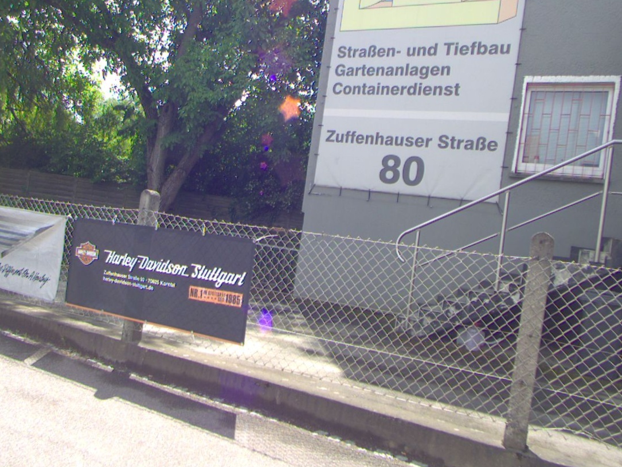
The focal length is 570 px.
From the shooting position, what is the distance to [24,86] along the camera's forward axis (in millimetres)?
19997

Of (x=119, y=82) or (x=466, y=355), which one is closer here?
(x=466, y=355)

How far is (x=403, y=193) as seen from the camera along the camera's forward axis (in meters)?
9.25

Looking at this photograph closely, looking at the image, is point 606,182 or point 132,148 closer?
point 606,182

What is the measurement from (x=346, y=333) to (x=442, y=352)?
118 centimetres

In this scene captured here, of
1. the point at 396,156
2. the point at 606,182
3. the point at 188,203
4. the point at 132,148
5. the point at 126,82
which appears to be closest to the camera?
the point at 606,182

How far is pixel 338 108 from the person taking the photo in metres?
9.78

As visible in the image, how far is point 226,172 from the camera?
2055 cm

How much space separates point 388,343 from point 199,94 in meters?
9.12

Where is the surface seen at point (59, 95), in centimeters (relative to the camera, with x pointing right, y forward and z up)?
(-975, 2104, 514)

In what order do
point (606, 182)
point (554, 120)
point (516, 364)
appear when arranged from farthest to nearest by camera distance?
point (554, 120), point (606, 182), point (516, 364)

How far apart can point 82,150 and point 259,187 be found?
21.0ft

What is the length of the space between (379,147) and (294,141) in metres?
8.67

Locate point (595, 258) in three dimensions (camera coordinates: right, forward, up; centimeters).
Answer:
(312, 659, -26)

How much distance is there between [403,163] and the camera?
9281 millimetres

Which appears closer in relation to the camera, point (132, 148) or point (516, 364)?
point (516, 364)

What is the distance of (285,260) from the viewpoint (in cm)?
1683

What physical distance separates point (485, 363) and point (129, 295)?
13.3 feet

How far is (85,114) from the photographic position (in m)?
22.4

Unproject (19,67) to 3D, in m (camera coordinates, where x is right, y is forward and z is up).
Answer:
(-11.46, 21.15, 6.26)

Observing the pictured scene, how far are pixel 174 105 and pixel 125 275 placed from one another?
39.3 feet

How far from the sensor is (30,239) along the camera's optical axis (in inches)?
210

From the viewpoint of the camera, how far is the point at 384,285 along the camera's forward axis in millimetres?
9318
